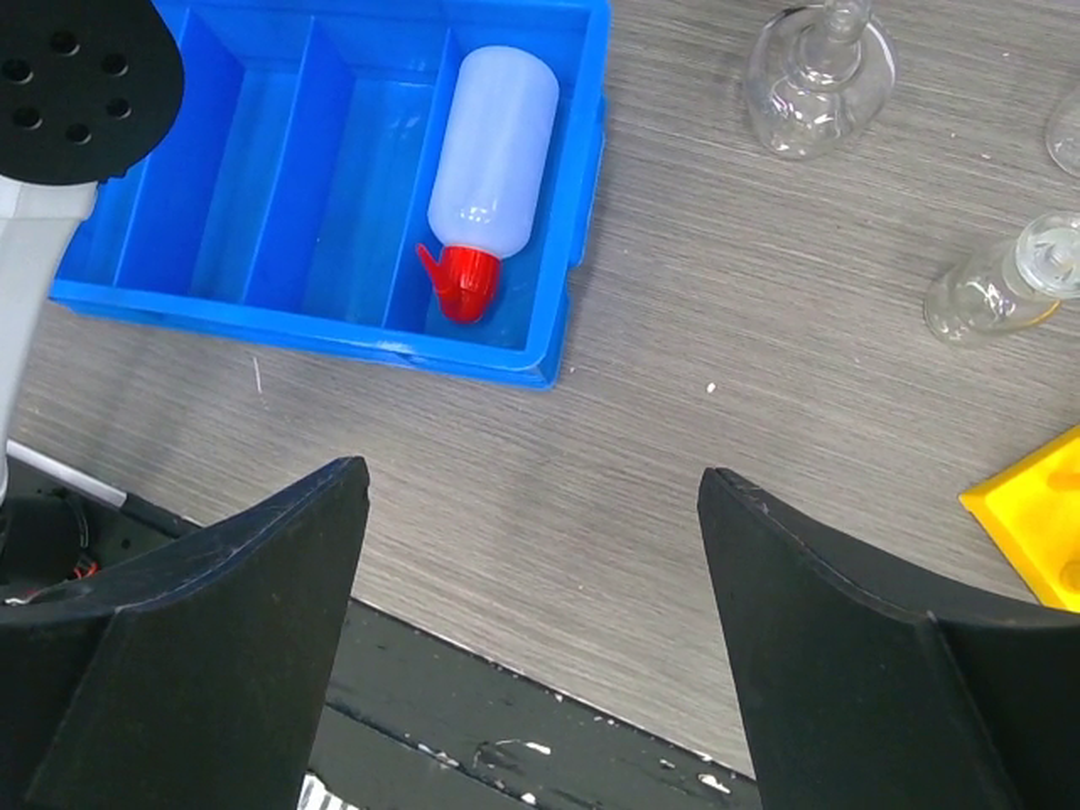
Query: To turn away from the blue bin located at (272, 226), should the wrist camera pan right or left?
Result: right
Query: Would cropping away the right half of this picture keep the part of the blue bin located at (272, 226) in view?
Result: yes
